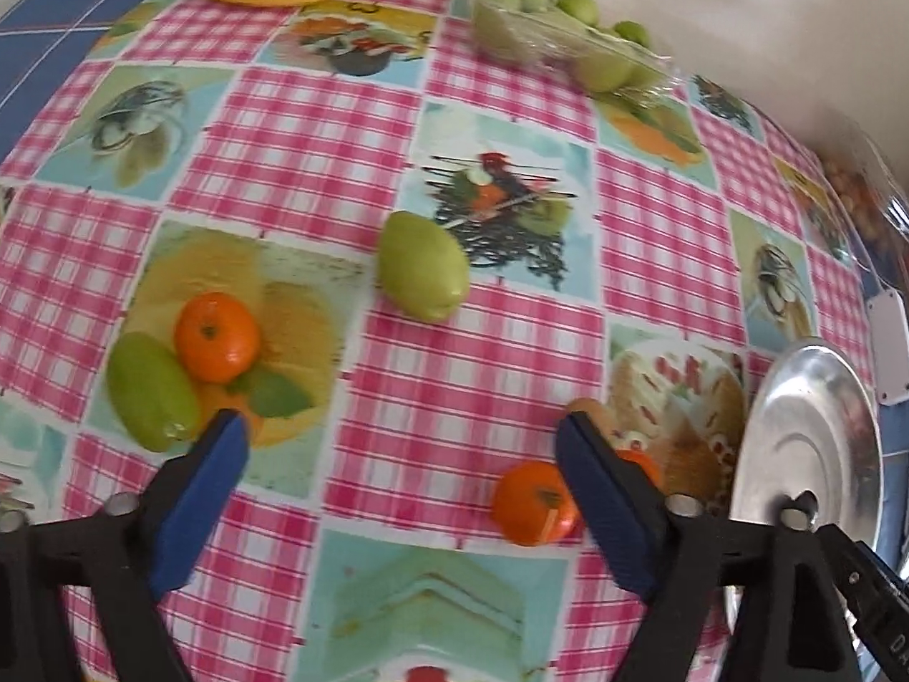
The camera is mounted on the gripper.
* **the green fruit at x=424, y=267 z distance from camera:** 0.18 meters
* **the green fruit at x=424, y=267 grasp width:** 0.05 meters
